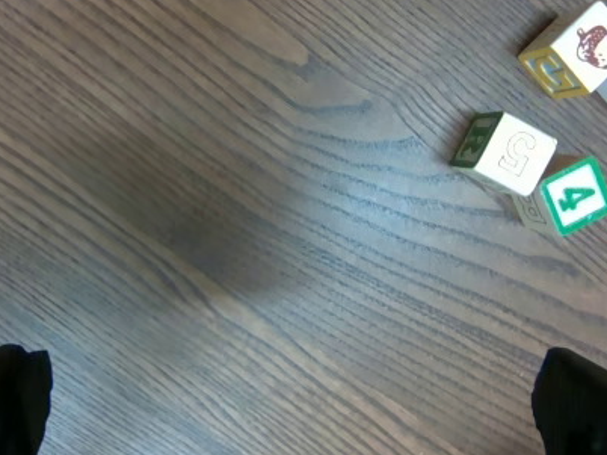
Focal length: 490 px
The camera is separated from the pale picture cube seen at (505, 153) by 22.5 centimetres.
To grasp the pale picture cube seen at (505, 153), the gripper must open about 3.9 centimetres.
